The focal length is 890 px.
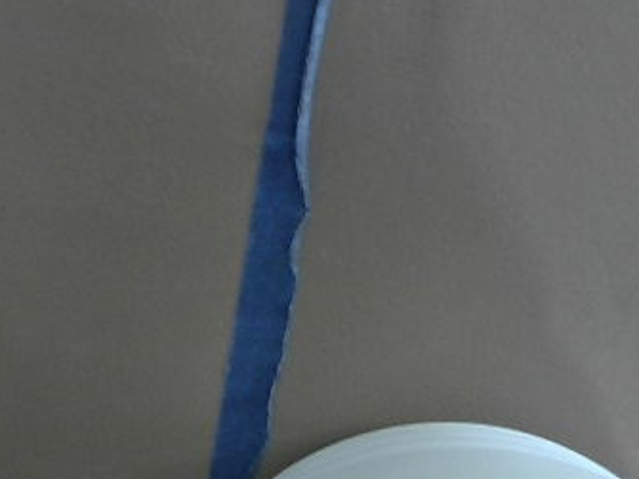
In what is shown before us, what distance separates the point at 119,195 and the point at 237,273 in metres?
0.025

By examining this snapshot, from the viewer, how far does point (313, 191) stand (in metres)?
0.158

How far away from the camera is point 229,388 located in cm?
16.7

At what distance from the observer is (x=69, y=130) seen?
6.12 inches

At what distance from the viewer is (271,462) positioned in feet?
0.559

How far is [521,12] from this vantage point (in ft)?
0.492

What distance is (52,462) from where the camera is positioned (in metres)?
0.171

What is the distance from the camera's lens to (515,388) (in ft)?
0.547

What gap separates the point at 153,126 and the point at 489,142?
0.059 m

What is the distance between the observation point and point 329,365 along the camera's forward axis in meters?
0.166

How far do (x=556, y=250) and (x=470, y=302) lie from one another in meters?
0.018

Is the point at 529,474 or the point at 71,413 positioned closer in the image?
the point at 529,474

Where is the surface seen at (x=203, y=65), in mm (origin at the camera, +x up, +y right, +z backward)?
(30, -20, -153)

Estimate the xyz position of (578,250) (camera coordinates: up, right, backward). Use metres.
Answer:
(-0.002, 0.047, -0.160)

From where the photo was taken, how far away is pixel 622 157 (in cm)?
15.6

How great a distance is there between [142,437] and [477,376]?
64 mm

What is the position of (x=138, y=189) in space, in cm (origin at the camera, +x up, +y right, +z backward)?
(0.9, -3.2, -15.8)

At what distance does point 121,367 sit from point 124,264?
2.0 cm

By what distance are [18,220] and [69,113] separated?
0.071 ft
